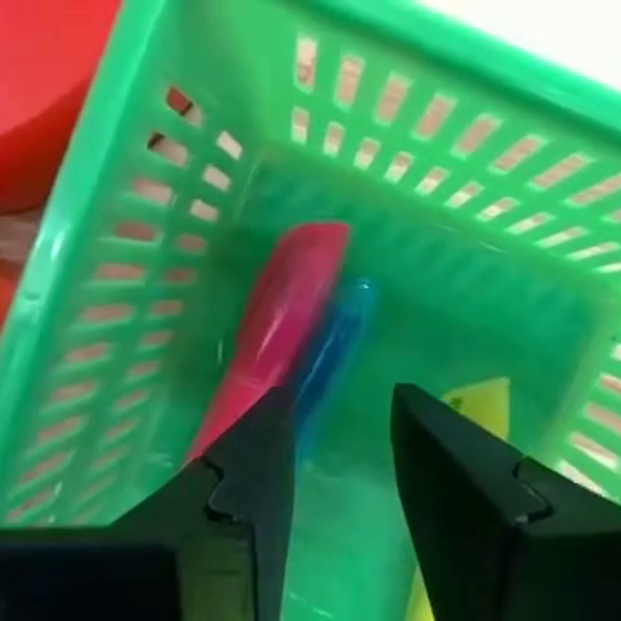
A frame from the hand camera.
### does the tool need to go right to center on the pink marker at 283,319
no

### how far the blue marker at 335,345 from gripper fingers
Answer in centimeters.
1.8 centimeters

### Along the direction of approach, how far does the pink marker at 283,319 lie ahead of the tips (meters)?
0.014 meters

